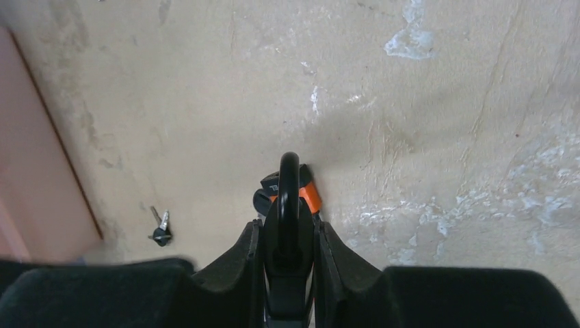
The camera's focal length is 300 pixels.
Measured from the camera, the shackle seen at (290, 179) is 11.8 cm away.
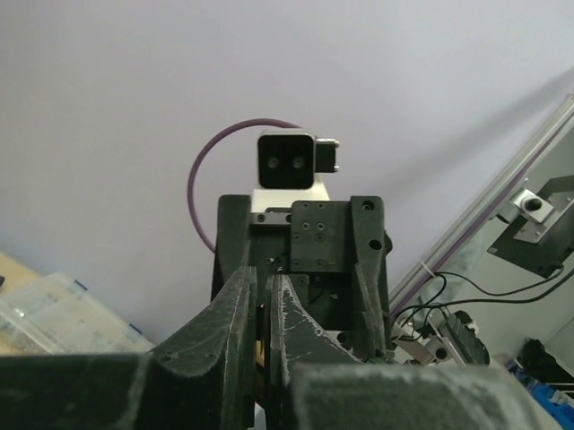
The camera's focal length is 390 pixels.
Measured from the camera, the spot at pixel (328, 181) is 69.0 cm away.
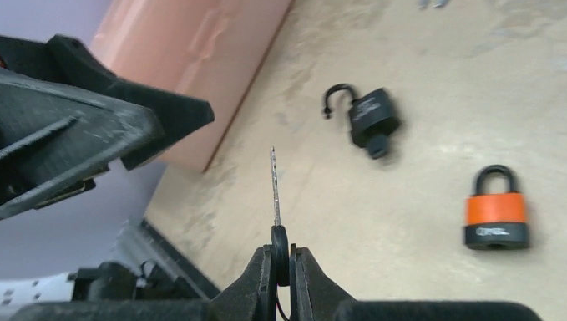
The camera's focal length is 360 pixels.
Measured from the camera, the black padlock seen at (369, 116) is 39.5 cm away.
